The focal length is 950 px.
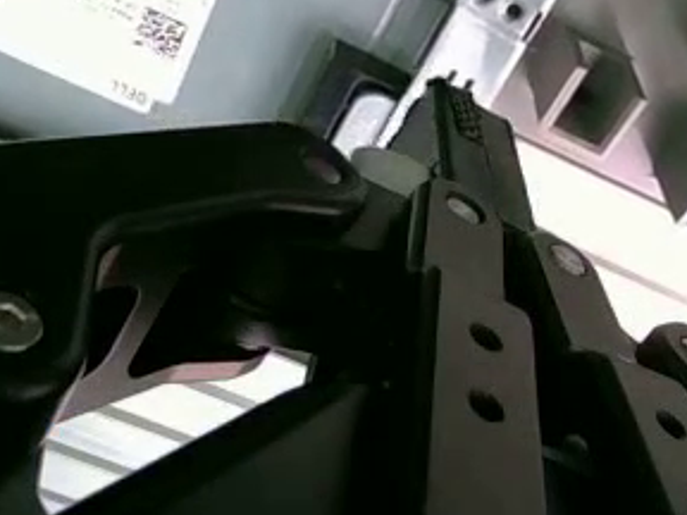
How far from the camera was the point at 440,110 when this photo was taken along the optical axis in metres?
0.150

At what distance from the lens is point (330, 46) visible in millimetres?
207

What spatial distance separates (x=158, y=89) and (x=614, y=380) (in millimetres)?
148

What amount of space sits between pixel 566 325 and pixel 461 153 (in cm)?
4.0

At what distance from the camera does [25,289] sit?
0.080m

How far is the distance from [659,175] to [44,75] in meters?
0.258

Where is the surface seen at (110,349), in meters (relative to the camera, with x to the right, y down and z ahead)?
(-0.023, 0.009, 0.097)

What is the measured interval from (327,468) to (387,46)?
0.141 metres

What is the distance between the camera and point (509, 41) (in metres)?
0.190

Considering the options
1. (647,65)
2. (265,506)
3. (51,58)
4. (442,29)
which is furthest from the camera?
(647,65)

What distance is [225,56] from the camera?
211mm

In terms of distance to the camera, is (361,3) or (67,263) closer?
(67,263)

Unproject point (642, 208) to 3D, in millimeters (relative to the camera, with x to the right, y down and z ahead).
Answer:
(131, -22, 407)

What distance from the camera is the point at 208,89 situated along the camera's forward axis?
21.6cm

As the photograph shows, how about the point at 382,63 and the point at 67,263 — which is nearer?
the point at 67,263

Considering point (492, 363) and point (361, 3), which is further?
point (361, 3)

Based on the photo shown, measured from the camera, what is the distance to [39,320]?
0.255 ft

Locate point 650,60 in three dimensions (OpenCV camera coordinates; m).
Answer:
(0.120, -0.077, 0.362)

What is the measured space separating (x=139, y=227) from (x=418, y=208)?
3.9cm

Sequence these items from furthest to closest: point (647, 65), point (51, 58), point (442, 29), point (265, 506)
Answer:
point (647, 65)
point (51, 58)
point (442, 29)
point (265, 506)

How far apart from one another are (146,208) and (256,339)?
22mm

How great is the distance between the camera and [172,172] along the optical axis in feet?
0.336

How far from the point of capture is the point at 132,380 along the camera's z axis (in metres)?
0.103
